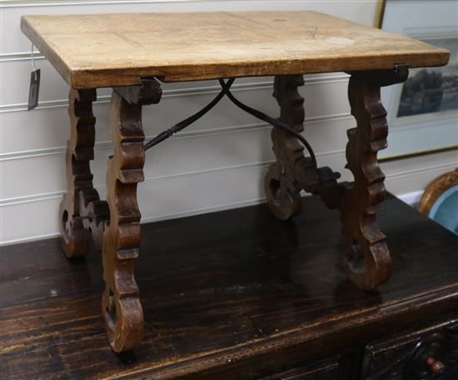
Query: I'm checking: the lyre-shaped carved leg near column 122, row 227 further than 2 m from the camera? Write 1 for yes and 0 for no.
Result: 0
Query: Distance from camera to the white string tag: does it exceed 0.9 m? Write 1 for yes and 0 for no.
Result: 1
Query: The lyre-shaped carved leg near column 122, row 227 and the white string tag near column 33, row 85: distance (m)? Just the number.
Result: 0.34
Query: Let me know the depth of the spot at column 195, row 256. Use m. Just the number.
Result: 1.94
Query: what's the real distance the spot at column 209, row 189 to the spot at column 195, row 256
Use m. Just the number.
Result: 0.24
